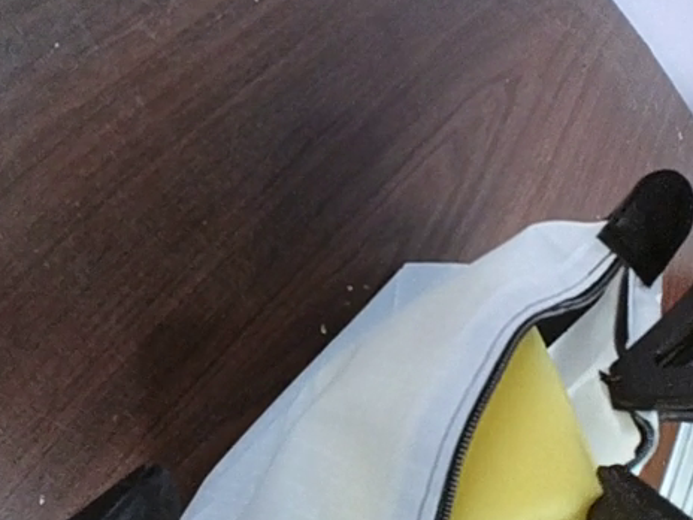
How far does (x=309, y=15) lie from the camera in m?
0.24

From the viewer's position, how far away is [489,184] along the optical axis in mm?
266

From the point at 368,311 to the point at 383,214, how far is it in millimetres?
47

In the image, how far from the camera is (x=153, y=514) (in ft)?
0.30

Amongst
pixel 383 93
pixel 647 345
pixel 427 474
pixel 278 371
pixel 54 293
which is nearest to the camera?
pixel 427 474

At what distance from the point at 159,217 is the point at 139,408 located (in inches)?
2.84

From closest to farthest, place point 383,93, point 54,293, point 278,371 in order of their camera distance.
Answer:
point 54,293 → point 278,371 → point 383,93

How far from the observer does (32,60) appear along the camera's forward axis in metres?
0.17

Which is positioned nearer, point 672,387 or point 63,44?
point 672,387

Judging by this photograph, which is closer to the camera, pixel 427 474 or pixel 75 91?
pixel 427 474

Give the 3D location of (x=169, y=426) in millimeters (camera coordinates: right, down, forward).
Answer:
(-65, 61, 170)

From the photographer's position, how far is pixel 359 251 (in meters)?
0.22

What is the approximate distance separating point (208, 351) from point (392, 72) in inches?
6.63

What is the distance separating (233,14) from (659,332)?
0.727ft

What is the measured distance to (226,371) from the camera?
185 mm

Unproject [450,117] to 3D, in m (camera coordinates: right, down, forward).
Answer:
(0.057, -0.078, 0.264)

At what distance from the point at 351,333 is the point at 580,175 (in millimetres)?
202

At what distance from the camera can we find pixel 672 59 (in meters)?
0.44

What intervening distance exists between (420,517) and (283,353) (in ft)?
0.36

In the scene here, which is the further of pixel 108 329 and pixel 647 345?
pixel 108 329

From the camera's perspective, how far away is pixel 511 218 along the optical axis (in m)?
0.27

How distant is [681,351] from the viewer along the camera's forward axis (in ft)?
0.42

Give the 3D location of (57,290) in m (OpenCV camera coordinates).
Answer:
(-0.105, 0.012, 0.163)
